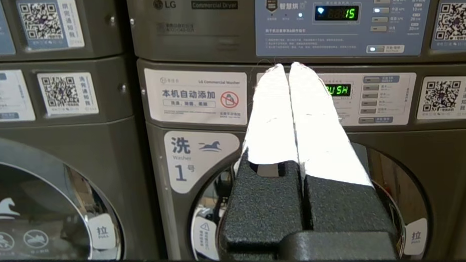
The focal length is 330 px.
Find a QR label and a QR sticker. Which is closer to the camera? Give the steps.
QR label: pixel (447, 94), depth ≈ 59.4 cm
QR sticker: pixel (458, 13), depth ≈ 53.4 cm
Depths: 53.4 < 59.4
Answer: QR sticker
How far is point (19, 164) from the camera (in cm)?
67.8
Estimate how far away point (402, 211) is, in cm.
70.6
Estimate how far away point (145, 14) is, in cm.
55.1
